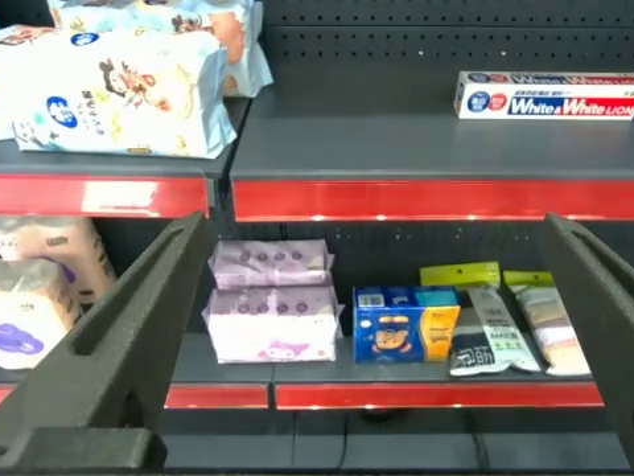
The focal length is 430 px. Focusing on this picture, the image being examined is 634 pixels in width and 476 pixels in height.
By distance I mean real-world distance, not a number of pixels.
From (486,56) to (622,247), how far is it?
52.8 centimetres

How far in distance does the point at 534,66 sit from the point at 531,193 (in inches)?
12.99

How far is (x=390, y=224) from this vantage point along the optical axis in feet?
2.772

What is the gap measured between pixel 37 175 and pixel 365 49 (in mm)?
463

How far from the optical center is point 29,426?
0.067 meters

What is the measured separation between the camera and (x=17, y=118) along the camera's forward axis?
469 millimetres

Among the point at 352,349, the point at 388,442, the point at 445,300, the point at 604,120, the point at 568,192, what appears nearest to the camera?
the point at 568,192

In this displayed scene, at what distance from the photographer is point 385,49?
649mm

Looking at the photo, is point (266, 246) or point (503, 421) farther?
point (503, 421)

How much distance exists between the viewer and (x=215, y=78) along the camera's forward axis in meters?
0.450

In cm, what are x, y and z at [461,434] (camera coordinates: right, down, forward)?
(36.8, 49.7, 104.9)

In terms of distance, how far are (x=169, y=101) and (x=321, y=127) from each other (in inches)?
6.81

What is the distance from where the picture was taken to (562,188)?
0.423 meters

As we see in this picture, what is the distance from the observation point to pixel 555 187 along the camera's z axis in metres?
0.423

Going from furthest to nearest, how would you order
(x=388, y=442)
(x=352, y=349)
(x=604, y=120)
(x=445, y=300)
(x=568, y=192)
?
(x=388, y=442)
(x=352, y=349)
(x=445, y=300)
(x=604, y=120)
(x=568, y=192)

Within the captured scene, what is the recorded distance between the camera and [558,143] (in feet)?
1.529

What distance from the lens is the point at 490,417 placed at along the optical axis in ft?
3.514

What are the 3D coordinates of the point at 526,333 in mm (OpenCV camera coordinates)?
(390, 179, 767)

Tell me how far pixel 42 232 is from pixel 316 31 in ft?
1.941

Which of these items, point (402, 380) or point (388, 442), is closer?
point (402, 380)

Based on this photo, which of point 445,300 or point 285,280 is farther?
point 285,280

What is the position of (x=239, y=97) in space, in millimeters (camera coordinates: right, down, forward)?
(-101, -187, 586)

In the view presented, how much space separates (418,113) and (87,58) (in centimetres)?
36.1
